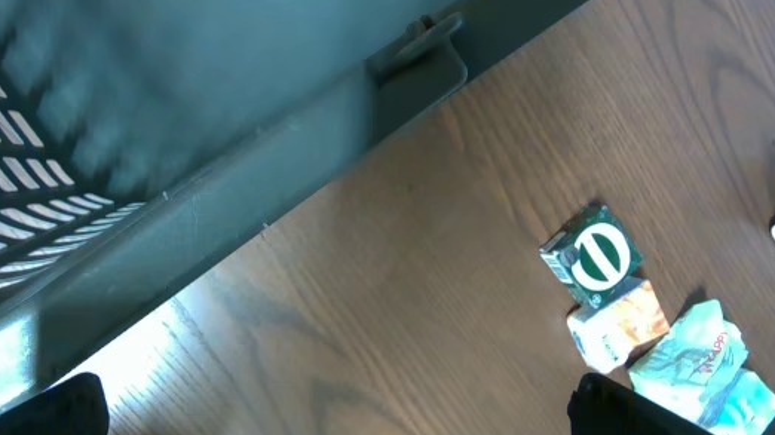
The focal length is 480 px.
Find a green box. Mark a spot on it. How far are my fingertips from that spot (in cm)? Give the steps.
Where the fingertips would meet: pixel (329, 403), depth ≈ 9.5 cm
Green box: pixel (590, 253), depth ≈ 39.8 cm
Ahead = object depth − fingertip depth = 39.8 − 9.5 = 30.3 cm
Right of the fingertips ≈ 21.3 cm
Down from the fingertips ≈ -1.7 cm
Total distance = √(ahead² + right² + down²) = √(30.3² + 21.3² + (-1.7)²) = 37.1 cm
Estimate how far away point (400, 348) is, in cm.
39.7
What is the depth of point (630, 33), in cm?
42.0
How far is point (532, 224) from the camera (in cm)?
41.3
